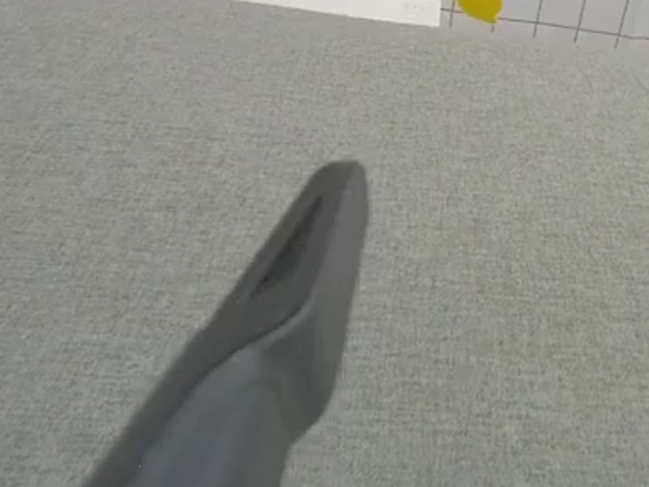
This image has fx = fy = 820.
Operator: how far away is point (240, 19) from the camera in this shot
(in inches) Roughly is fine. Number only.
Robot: 15
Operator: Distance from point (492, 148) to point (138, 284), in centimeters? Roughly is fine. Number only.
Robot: 13
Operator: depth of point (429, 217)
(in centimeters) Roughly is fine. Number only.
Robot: 26
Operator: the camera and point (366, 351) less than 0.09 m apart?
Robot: No.
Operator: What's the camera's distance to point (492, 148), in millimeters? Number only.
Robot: 292
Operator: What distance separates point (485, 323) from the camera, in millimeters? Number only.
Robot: 228
